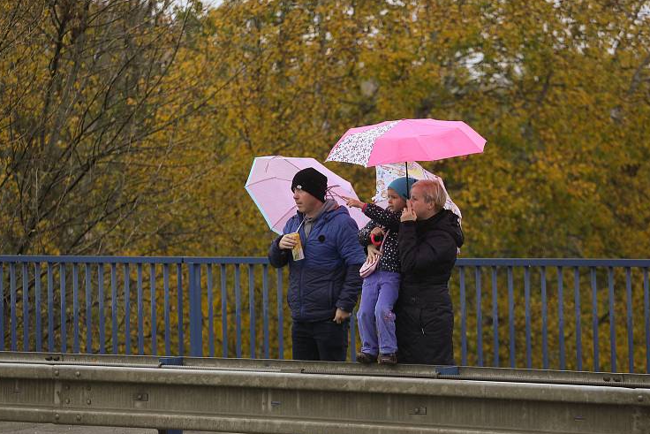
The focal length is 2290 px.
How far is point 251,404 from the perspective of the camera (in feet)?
31.9

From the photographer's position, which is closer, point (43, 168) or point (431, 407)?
point (431, 407)

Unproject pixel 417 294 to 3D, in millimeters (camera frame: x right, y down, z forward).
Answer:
(482, 406, 11969)

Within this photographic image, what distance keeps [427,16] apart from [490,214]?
4.48m

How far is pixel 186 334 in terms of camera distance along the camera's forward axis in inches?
1525

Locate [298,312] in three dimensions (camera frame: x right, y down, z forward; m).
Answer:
(-0.15, 0.54, 13.05)

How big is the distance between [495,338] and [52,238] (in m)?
11.1

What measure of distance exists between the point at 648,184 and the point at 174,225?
1801cm

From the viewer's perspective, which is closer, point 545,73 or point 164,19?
point 164,19

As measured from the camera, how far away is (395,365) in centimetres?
1121

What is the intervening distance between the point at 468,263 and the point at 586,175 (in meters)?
36.1

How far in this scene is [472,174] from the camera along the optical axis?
48.4 m

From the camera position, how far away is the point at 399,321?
1210 centimetres

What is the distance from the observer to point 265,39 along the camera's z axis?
45933 mm

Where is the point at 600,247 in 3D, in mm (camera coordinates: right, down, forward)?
(6360, 694, 52931)

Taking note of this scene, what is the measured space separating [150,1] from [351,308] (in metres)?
12.9

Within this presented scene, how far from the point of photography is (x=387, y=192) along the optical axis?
42.6ft

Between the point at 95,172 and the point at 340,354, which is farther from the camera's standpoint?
the point at 95,172

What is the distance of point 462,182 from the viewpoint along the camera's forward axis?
49402 millimetres

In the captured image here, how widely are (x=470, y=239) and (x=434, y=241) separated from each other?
37532 millimetres

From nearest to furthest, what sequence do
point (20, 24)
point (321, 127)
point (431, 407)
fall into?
point (431, 407) → point (20, 24) → point (321, 127)

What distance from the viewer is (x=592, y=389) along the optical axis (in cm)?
866

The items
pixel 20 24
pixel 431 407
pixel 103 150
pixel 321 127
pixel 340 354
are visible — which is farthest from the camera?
pixel 321 127
